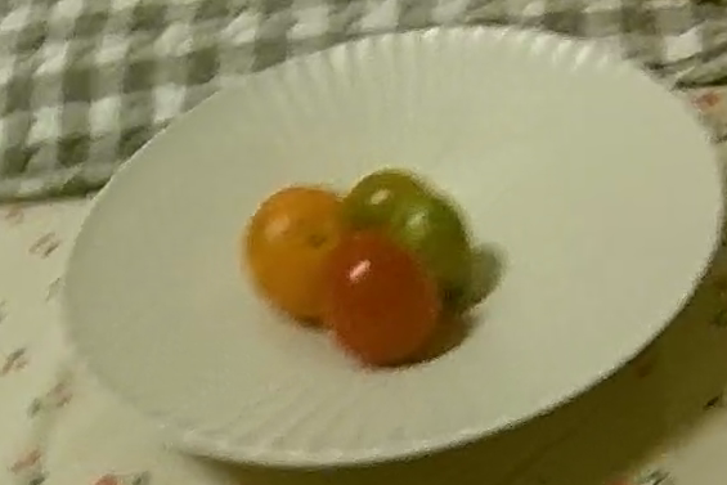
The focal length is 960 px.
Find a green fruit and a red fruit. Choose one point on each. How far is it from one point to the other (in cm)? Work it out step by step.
Green fruit: pixel (411, 212), depth ≈ 30.0 cm
Red fruit: pixel (382, 292), depth ≈ 27.2 cm
Offset across the image ≈ 2.8 cm
Depth offset = 30.0 - 27.2 = 2.8 cm
Straight-line distance = sqrt(offset across the image^2 + depth offset^2) = sqrt(2.8^2 + 2.8^2) = 4.0 cm
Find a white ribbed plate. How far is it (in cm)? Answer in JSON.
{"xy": [553, 129], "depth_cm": 32.7}
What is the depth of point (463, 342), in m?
0.287
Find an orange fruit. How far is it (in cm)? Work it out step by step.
Pixel: (288, 247)
Edges: (275, 309), (308, 187)
Span in the image = sqrt((308 - 275)^2 + (309 - 187)^2) = 126 px
True span ≈ 4.0 cm
Depth = focal length * true span / span in the image = 960 * 4.0 / 126 = 30.5 cm
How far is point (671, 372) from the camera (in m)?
0.266
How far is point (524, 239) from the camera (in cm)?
31.4
